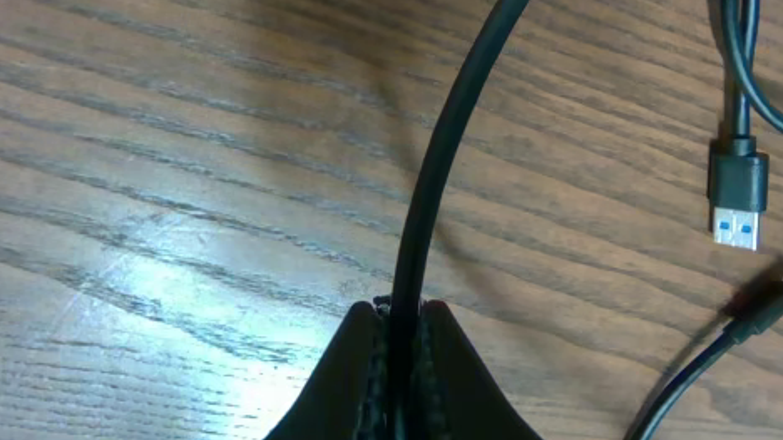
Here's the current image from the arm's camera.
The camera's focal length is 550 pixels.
the USB plug at pixel (738, 164) actual length - 3.5 cm
the USB plug at pixel (738, 164) depth value - 16.6 cm
